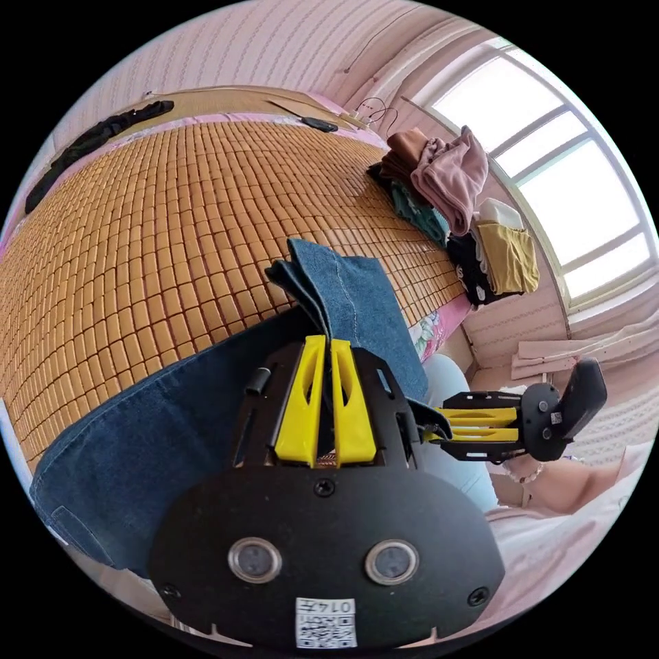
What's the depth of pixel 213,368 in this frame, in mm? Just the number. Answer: 218
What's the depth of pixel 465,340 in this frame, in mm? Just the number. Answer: 1664
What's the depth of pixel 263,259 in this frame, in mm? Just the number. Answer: 300
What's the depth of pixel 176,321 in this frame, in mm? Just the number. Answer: 219
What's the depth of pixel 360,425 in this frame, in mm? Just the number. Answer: 71
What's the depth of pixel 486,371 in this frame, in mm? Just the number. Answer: 1563
